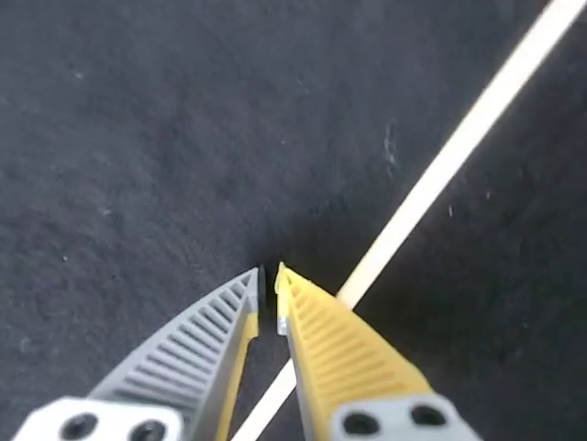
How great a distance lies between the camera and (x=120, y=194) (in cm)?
13.9

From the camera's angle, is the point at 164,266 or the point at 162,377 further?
the point at 164,266

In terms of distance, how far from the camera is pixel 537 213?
12.8 cm

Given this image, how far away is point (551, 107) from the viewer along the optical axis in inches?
4.66

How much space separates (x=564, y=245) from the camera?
5.15 inches

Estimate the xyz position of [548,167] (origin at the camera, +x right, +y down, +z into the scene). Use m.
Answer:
(0.078, -0.014, 0.124)

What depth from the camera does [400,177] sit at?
5.15 inches

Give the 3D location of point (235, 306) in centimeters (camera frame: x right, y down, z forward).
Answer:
(-1.3, 2.4, 11.0)

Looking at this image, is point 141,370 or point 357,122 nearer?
point 141,370

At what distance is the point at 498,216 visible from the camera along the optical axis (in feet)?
0.42

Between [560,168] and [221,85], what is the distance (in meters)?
0.10

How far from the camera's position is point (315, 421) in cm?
8.2

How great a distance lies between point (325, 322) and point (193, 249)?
58 mm

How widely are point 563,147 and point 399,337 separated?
7.7 centimetres

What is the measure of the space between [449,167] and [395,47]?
0.128ft

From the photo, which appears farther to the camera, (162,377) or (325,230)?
(325,230)

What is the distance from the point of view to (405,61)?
12.0 cm

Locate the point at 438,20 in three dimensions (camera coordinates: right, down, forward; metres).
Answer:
(0.043, -0.054, 0.117)

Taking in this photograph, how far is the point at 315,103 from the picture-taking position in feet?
0.41

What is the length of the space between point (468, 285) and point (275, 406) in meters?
0.08
